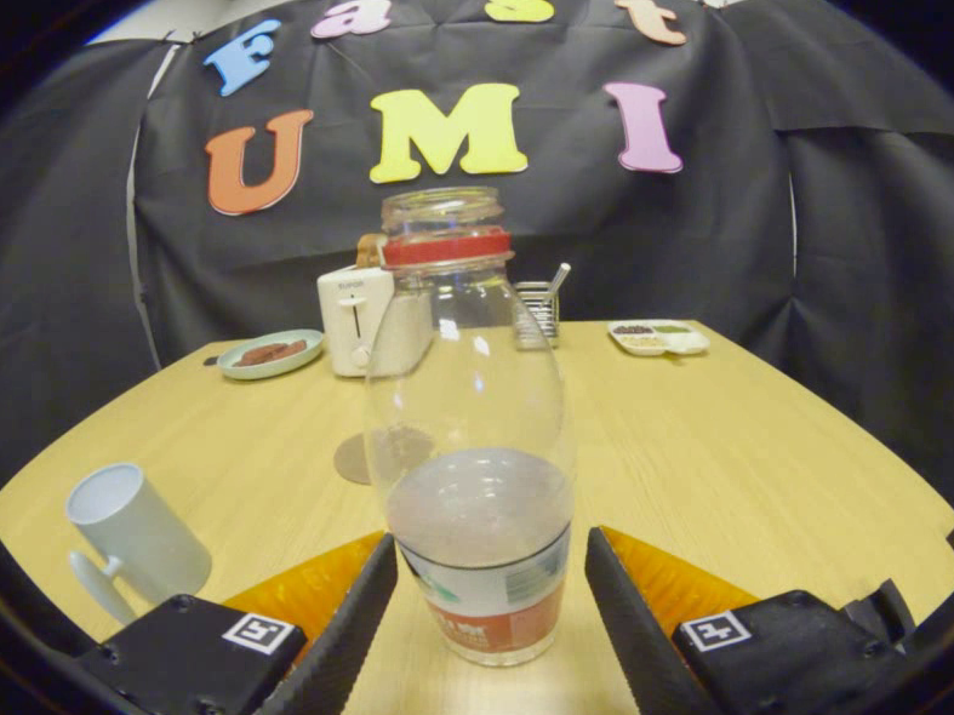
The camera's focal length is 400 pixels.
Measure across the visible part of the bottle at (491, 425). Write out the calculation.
Real span ~ 5.5 cm
Edge pixels: (365, 437), (567, 418)
Apparent span = sqrt((567 - 365)**2 + (437 - 418)**2) = 203 px
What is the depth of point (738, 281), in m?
0.768
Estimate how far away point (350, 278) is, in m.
0.464
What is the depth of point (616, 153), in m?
0.678
